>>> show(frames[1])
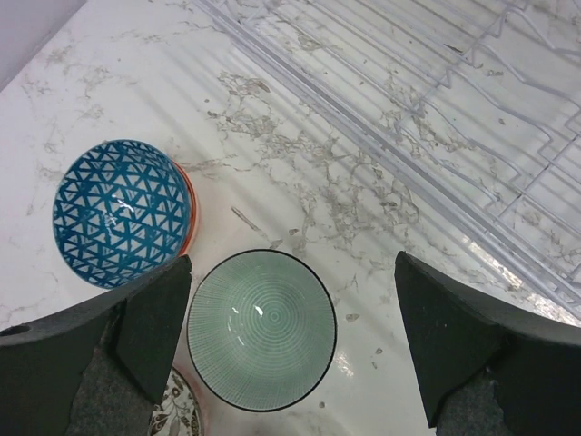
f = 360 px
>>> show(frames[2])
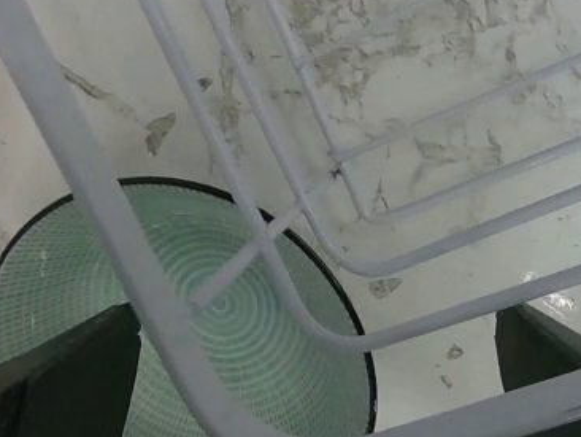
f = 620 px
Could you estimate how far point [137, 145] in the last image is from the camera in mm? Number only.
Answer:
215
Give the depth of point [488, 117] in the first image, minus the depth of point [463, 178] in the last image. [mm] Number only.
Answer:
112
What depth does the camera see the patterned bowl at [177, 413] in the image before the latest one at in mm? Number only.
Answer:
304
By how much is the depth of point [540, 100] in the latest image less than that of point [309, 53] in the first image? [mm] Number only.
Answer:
172
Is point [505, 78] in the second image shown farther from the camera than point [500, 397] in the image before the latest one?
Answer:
yep
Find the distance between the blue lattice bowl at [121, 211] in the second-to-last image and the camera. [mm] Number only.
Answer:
323
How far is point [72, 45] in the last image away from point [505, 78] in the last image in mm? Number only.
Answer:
140
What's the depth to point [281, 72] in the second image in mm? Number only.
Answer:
199
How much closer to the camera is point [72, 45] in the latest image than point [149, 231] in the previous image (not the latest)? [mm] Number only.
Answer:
111
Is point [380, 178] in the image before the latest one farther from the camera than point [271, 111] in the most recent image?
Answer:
yep
